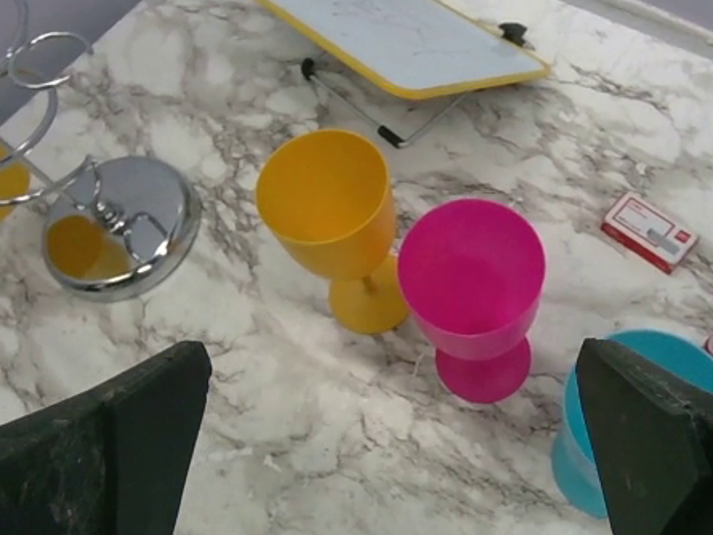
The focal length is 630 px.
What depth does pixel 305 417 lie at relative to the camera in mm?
497

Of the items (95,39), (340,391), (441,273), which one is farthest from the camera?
(95,39)

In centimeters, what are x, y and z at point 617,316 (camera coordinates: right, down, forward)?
(20.5, 3.8, 47.8)

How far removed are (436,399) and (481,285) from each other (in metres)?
0.113

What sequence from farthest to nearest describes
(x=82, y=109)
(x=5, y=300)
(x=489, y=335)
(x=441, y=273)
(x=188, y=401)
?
(x=82, y=109) → (x=5, y=300) → (x=441, y=273) → (x=489, y=335) → (x=188, y=401)

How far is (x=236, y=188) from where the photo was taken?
61.1 cm

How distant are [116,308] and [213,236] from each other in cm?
10.5

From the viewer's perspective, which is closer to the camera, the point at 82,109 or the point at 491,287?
the point at 491,287

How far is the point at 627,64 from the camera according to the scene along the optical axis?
583 millimetres

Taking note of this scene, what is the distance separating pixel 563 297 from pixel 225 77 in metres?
0.419

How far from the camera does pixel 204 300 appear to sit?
0.564 meters

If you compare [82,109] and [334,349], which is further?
[82,109]

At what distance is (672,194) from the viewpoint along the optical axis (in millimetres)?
513

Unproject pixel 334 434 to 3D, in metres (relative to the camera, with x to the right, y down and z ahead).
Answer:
(-0.016, 0.128, 0.486)

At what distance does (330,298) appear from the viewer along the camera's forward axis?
0.536m

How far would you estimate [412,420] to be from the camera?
1.567ft

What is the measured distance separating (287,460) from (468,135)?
328mm

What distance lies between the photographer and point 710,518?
81 mm

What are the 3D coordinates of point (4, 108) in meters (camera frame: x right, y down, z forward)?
(-0.391, -0.177, 0.741)

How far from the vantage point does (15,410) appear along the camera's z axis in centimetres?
55.5

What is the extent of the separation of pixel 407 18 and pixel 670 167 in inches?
10.58

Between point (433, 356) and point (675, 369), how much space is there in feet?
0.698

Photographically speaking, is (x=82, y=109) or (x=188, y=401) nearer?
(x=188, y=401)
